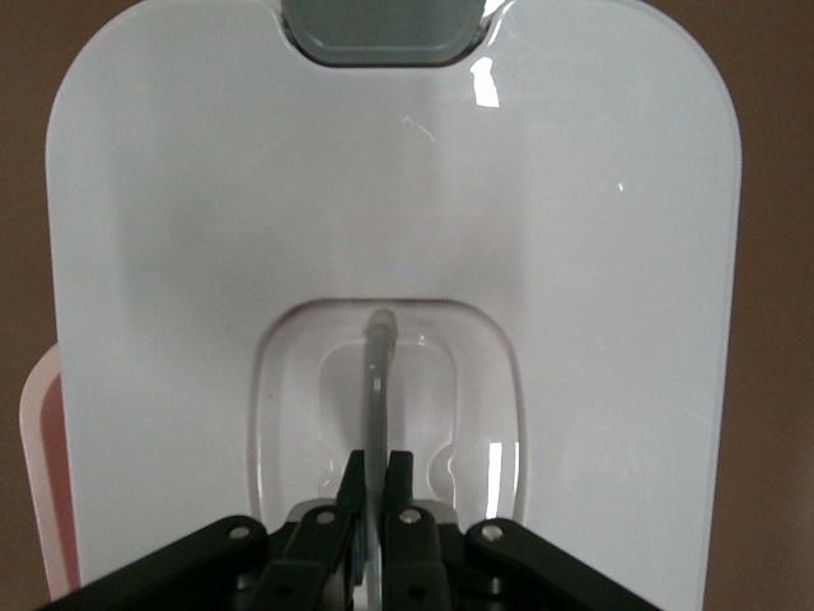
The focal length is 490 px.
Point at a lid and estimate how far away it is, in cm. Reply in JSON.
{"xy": [228, 242], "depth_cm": 16.6}
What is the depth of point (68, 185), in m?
0.16
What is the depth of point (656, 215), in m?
0.16
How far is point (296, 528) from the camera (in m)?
0.11
